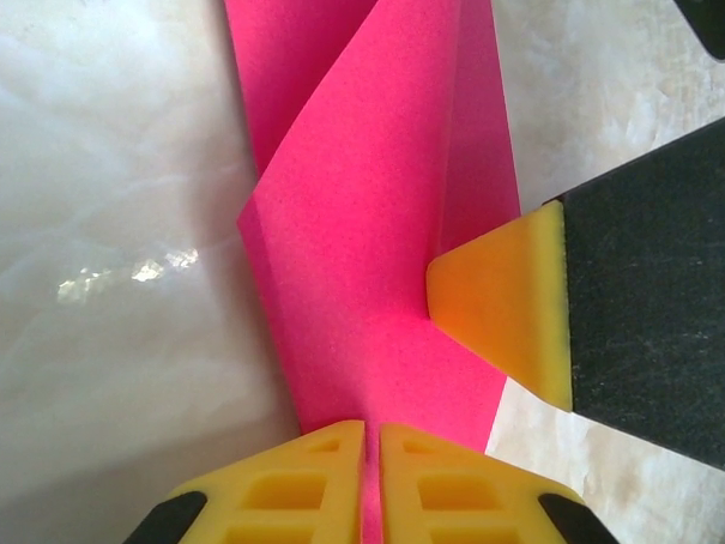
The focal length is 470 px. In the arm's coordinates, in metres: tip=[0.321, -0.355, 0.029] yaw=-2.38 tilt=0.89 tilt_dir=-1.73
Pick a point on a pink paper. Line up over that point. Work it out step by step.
Pink paper: at (375, 106)
Going straight down, the gripper lands at: (338, 432)
Error right in the picture ≈ 0.011 m
Error up in the picture ≈ 0.074 m
Picture right, in the arm's axes = (cos(yaw), sin(yaw)) = (cos(-2.38), sin(-2.38)) = (-0.724, -0.690)
Picture up, in the arm's axes = (-sin(yaw), cos(yaw)) = (0.690, -0.724)
Move = error right × picture right + error up × picture up = 0.011 × (-0.724, -0.690) + 0.074 × (0.690, -0.724) = (0.043, -0.061) m
New position = tip + move = (0.321, -0.355) + (0.043, -0.061) = (0.364, -0.416) m
Length of the move = √(0.043² + (-0.061)²) = 0.075 m
Already lined up (within 0.02 m)? 0.075 ≥ 0.02, so no
